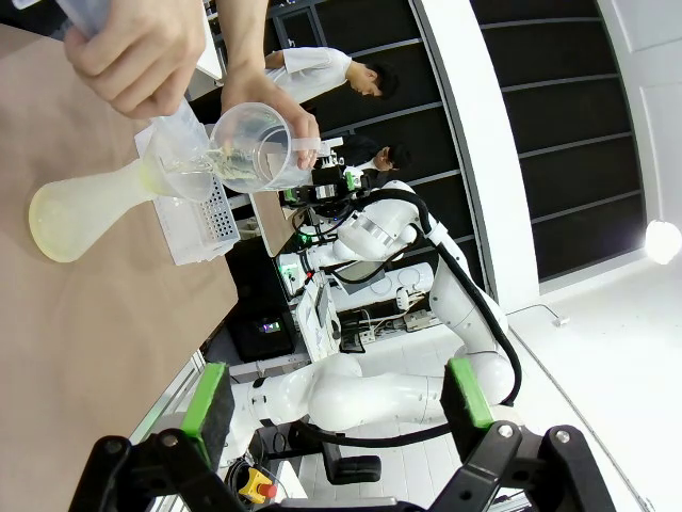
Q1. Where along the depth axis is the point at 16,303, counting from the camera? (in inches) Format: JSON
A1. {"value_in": 12.1}

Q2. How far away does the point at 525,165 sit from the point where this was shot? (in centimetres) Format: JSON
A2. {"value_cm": 448.6}

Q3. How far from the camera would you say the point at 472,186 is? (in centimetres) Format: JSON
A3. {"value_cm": 460.5}

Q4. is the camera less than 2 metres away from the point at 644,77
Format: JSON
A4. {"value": false}

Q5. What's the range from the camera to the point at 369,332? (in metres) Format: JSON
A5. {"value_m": 4.762}

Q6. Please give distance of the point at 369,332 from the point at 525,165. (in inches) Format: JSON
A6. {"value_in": 116.2}

